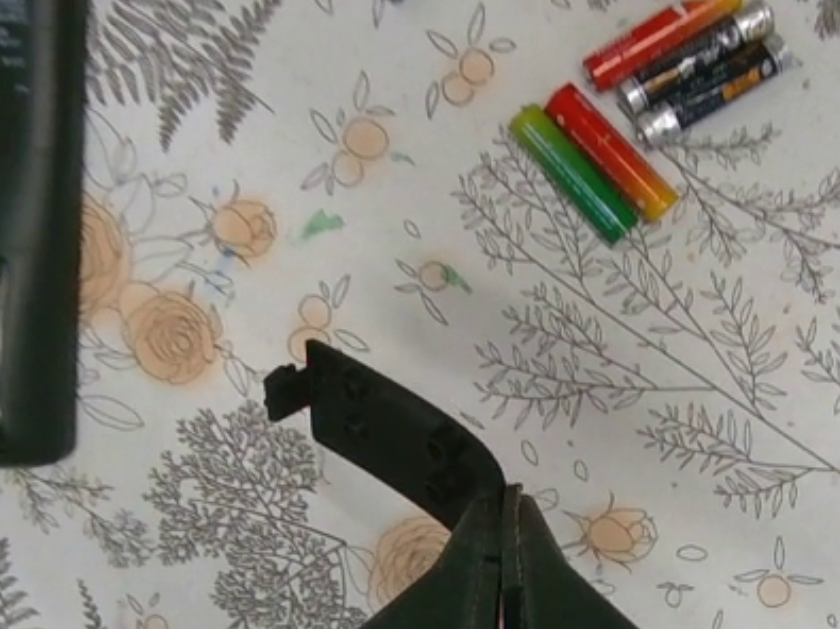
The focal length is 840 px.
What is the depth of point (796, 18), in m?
0.22
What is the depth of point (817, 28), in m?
0.22
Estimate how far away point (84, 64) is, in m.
0.24
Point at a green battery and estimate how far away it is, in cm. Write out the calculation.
Location: (536, 132)
Endpoints: (519, 113), (625, 232)
Apparent span = √((625 - 519)² + (232 - 113)²) = 159 px
Real span ≈ 4.2 cm
Distance from the camera = focal length · real span / apparent span = 840 · 4.2 / 159 = 22.2 cm
